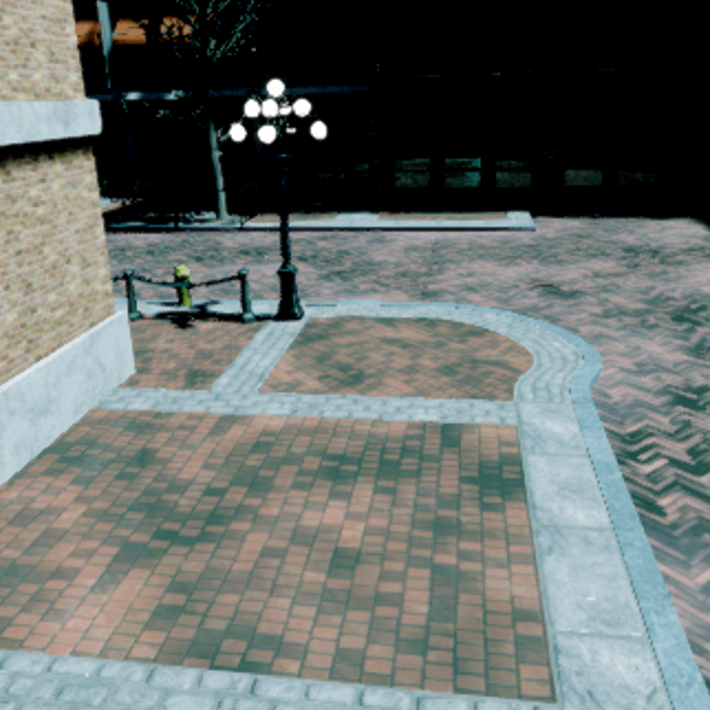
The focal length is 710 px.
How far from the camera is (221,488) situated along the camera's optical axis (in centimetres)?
672

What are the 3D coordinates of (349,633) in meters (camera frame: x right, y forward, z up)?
(-0.04, 4.90, -1.90)

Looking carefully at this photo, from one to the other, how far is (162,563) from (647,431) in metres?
5.27

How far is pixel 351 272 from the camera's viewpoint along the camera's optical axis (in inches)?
591

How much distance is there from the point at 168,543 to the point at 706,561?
436 centimetres

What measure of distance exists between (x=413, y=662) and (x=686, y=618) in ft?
6.71

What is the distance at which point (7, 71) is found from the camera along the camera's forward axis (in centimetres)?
688

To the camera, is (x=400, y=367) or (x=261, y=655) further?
(x=400, y=367)

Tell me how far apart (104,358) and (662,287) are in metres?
9.96

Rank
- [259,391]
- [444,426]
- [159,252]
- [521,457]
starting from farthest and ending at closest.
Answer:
[159,252]
[259,391]
[444,426]
[521,457]

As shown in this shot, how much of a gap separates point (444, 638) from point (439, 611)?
265mm

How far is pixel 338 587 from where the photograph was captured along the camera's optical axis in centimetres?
534

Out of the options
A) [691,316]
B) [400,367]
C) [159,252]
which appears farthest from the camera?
[159,252]

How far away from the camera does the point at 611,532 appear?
5.84 m

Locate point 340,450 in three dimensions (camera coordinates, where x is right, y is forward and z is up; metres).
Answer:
(-0.15, 7.32, -0.98)

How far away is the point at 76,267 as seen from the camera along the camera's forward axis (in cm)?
824

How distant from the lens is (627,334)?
10799mm

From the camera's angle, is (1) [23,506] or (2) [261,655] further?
(1) [23,506]

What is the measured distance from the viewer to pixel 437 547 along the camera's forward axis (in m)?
5.76

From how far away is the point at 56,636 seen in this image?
4956 millimetres

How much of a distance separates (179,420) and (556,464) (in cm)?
417

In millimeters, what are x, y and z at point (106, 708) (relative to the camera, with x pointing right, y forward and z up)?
(-1500, 4336, -2130)

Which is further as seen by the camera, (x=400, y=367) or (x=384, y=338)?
(x=384, y=338)
